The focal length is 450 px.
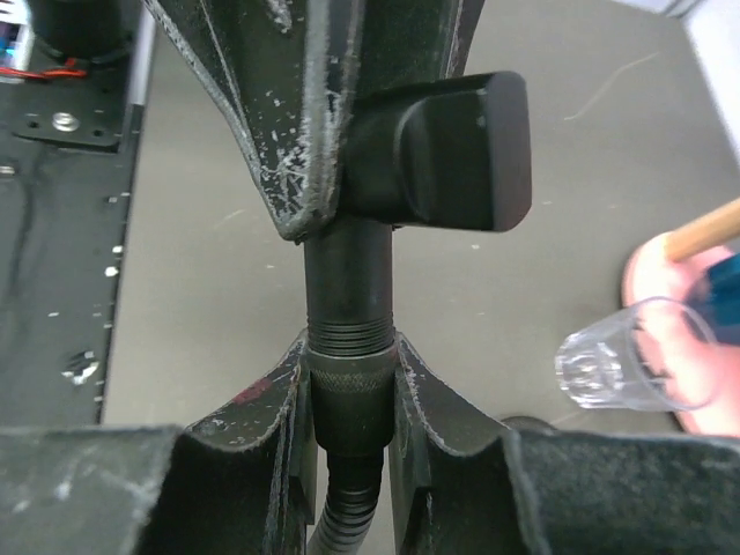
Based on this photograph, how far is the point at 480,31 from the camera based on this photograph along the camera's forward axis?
0.52 metres

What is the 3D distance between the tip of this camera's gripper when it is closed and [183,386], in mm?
200

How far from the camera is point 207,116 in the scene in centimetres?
37.8

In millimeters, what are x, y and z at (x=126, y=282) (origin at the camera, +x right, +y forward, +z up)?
(-169, 313, -1)

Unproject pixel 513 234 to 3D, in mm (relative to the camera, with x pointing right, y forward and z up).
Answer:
(137, 431, 45)

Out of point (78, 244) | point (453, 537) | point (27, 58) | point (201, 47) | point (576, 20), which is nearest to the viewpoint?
point (453, 537)

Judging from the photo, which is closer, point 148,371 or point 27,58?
point 148,371

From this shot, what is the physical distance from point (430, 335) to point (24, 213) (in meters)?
0.30

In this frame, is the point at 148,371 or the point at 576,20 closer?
the point at 148,371

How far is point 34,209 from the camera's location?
0.31 meters

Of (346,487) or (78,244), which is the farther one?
(78,244)

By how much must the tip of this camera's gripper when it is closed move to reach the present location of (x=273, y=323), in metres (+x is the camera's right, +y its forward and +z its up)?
(-0.067, 0.184, -0.011)

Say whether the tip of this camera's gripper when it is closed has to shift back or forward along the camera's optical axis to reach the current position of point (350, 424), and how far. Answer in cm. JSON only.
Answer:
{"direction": "back", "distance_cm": 4.1}

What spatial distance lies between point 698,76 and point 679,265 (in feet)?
1.22

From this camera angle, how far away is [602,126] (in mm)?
530

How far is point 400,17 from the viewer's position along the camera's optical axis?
95 mm

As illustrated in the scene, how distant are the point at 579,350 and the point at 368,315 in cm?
32.2

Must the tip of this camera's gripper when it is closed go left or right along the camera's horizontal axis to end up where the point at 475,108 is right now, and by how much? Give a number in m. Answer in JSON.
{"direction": "right", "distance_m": 0.019}

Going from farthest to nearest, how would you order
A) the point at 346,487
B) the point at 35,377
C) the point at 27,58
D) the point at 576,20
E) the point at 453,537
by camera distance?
the point at 576,20, the point at 27,58, the point at 35,377, the point at 346,487, the point at 453,537

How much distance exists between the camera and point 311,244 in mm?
100

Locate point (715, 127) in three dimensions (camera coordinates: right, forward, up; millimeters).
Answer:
(464, 602, 206)

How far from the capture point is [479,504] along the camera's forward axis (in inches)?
2.03

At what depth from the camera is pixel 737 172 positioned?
0.58m

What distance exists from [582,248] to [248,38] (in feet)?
1.44

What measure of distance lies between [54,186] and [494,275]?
353 millimetres

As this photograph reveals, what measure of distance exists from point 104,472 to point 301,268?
32.6 cm

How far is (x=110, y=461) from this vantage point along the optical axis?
3.3cm
